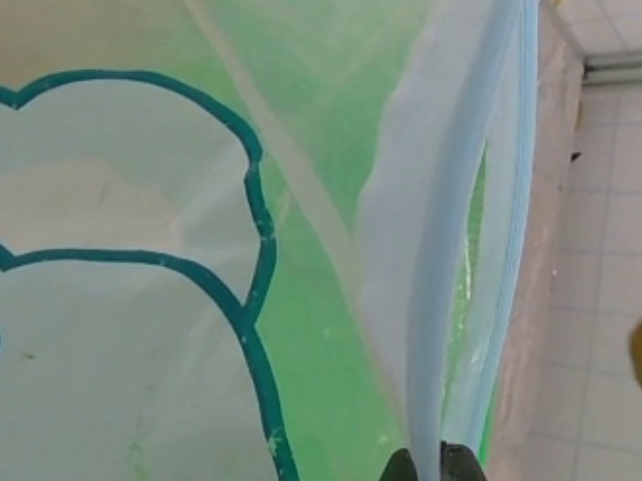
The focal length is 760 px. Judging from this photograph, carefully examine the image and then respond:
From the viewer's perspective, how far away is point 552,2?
809 mm

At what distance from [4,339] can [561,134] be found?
662 mm

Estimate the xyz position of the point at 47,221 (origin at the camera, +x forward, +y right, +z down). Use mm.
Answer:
(294, -100, -7)

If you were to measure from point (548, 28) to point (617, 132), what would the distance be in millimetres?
198

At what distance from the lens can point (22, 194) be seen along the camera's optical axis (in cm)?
29.6

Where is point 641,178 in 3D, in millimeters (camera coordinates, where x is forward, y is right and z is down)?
(848, 375, -73)

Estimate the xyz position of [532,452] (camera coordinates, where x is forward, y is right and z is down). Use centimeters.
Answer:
(83.3, 23.8, 23.9)

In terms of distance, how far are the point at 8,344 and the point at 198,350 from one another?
66 millimetres

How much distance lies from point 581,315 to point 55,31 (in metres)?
0.676

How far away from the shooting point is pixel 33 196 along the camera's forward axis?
297 mm

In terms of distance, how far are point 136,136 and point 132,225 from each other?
3.6cm

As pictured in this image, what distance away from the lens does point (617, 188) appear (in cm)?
86.1

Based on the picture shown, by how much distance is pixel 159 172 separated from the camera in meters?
0.309

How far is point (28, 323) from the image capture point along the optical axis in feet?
0.929

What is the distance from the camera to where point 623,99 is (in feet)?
2.911

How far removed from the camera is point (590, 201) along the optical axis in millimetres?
877

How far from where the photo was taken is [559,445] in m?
0.817
